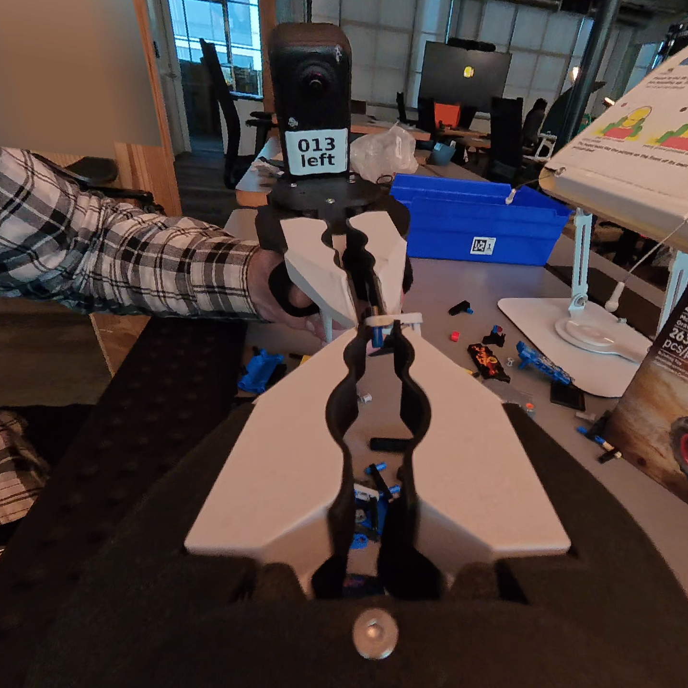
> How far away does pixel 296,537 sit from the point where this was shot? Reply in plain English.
In camera coordinates, pixel 296,537 has a depth of 0.065 m.
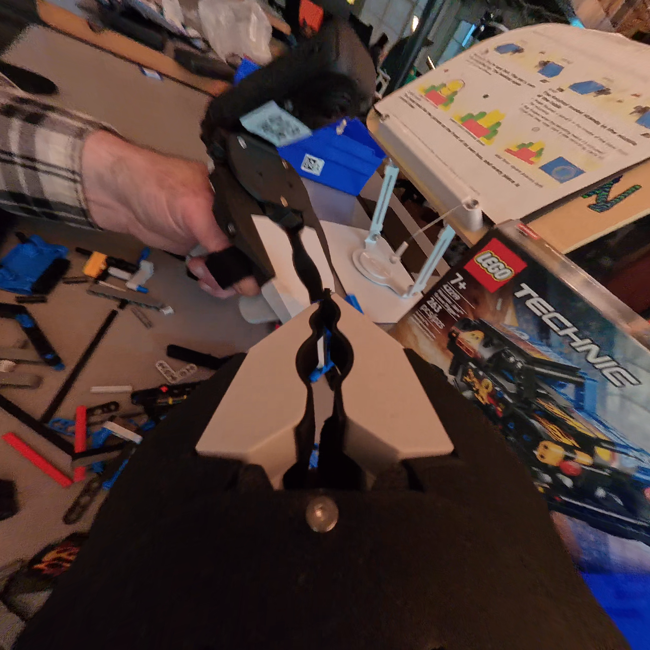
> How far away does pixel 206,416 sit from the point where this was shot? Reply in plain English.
In camera coordinates, pixel 206,416 has a depth of 0.072 m.
